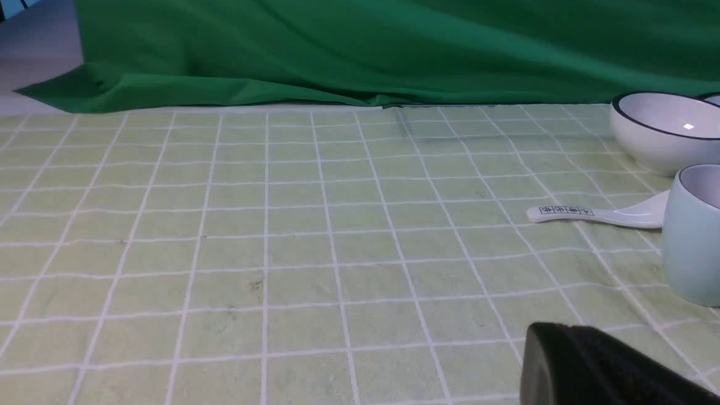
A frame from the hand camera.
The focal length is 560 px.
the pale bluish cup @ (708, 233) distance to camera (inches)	13
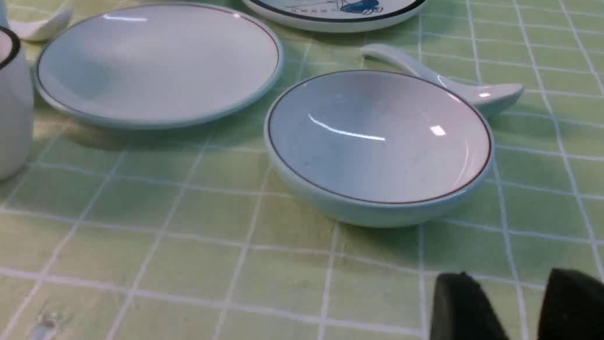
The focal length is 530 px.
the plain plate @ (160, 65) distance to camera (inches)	16
